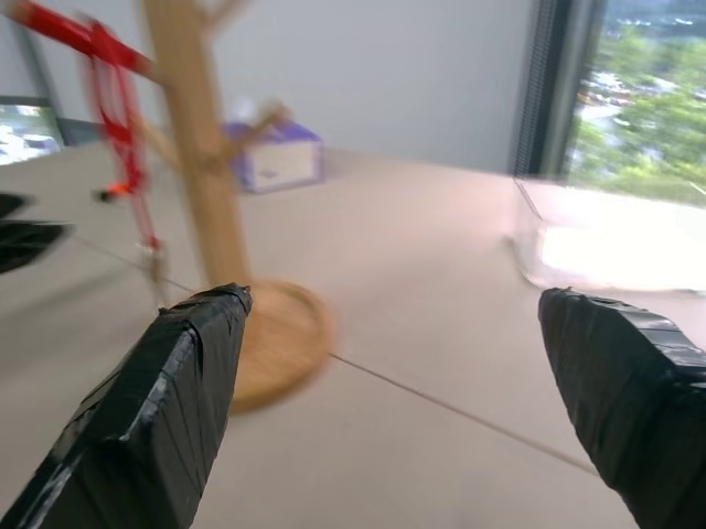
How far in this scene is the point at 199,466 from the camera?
2.76 inches

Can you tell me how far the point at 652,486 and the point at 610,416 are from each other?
0.012 metres

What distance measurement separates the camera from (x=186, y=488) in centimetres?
6.6

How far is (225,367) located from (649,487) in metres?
0.074

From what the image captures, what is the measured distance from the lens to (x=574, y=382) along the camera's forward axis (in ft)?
0.285

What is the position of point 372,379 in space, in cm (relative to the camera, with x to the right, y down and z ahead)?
(1.6, 7.2, 27.2)

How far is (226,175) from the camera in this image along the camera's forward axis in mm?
227

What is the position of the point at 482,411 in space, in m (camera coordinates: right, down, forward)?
(0.076, 0.083, 0.244)

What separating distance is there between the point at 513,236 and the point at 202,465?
0.420m

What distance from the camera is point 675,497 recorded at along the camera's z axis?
2.44 inches

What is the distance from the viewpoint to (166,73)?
0.195 metres

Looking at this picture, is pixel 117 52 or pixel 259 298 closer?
pixel 117 52

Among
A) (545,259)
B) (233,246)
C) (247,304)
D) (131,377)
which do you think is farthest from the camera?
(545,259)

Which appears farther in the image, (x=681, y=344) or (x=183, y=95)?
(x=183, y=95)

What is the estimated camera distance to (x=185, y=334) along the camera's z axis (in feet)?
0.233

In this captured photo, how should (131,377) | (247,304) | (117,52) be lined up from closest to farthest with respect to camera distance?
(131,377) → (247,304) → (117,52)

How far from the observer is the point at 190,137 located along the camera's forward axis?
0.689 ft

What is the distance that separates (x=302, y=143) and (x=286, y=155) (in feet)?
0.083

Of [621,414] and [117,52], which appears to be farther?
[117,52]

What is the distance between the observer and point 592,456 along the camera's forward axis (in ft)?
0.262

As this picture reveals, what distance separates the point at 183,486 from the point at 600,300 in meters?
0.081

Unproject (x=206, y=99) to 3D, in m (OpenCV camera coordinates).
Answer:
(-0.068, -0.080, 0.210)

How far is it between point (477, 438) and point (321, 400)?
0.294 ft
